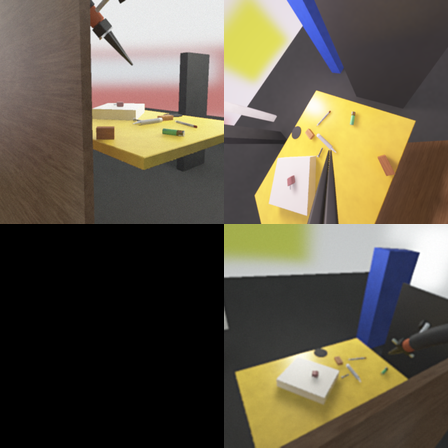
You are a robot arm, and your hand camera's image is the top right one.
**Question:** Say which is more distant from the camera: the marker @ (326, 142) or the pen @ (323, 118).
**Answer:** the pen

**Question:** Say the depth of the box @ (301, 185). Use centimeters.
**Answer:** approximately 34.1 centimeters

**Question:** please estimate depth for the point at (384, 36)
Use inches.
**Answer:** approximately 15.7 inches

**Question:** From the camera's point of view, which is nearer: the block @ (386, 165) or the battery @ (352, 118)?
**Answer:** the block

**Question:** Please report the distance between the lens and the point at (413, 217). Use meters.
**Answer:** approximately 0.322 meters

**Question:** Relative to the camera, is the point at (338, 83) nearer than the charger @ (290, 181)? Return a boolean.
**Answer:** false

